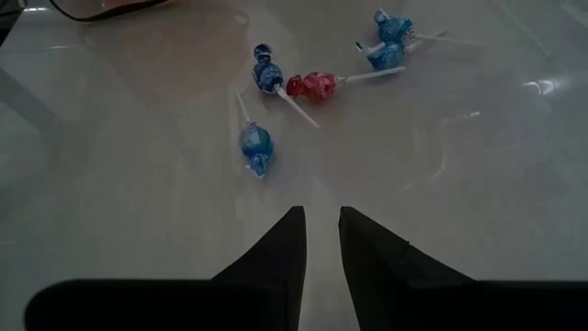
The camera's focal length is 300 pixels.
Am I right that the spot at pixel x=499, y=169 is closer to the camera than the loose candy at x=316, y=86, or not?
Yes
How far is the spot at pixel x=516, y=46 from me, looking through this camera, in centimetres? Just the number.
21.8
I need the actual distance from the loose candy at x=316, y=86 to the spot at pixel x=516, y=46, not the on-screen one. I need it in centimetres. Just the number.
15.4
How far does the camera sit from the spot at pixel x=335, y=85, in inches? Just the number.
8.0
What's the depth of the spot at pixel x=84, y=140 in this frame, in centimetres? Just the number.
21.8
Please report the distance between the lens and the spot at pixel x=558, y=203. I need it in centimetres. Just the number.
15.1
